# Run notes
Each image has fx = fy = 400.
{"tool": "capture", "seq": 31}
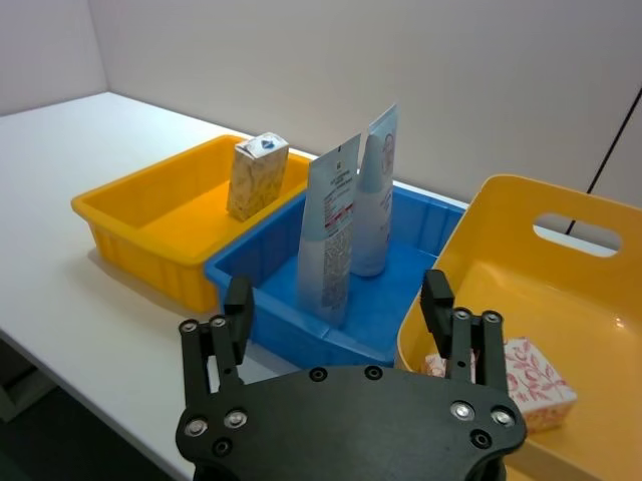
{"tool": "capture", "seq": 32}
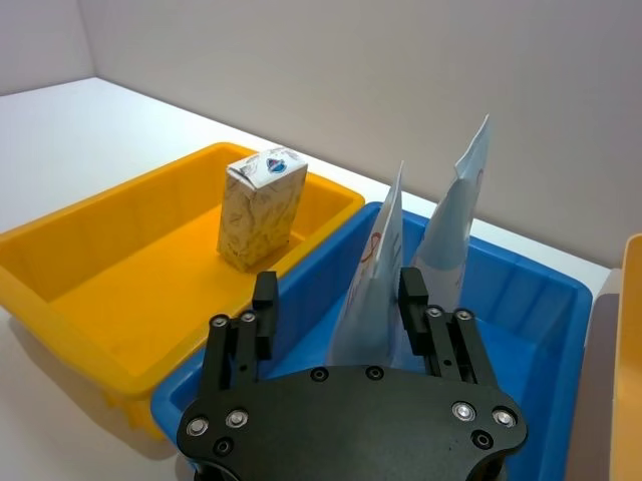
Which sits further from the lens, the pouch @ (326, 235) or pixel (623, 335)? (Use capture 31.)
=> Probably pixel (623, 335).
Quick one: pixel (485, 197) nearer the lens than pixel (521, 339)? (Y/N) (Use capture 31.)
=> N
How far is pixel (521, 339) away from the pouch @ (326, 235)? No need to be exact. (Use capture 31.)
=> Estimated: 15 cm.
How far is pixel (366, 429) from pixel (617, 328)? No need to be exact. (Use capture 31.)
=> Roughly 39 cm in a straight line.
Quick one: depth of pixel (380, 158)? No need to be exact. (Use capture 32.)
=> About 46 cm.
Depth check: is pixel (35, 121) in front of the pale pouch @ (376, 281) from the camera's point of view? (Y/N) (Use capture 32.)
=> N
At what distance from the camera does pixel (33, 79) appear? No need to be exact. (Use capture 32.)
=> It's 64 cm away.
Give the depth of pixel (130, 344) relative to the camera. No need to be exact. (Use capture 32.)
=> About 27 cm from the camera.
